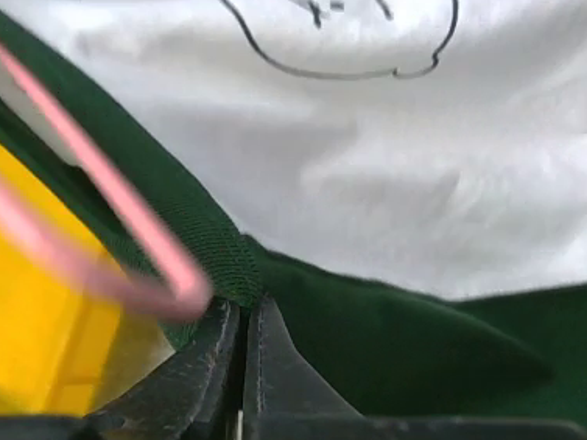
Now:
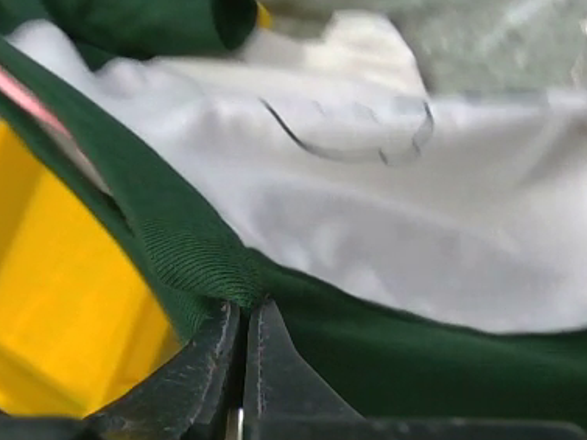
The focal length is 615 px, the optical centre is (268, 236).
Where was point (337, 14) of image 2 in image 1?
out of view
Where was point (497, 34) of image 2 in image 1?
out of view
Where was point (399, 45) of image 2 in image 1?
out of view
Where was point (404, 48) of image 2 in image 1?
out of view
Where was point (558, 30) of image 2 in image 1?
out of view
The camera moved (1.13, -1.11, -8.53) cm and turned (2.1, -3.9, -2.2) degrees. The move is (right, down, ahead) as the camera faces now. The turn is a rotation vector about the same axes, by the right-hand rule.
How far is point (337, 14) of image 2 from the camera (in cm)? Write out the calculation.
In image 1: out of view, so can't triangulate
Estimated depth ~ 49.3 cm
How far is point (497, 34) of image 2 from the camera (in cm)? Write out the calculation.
In image 1: out of view, so can't triangulate
Estimated depth ~ 44.5 cm
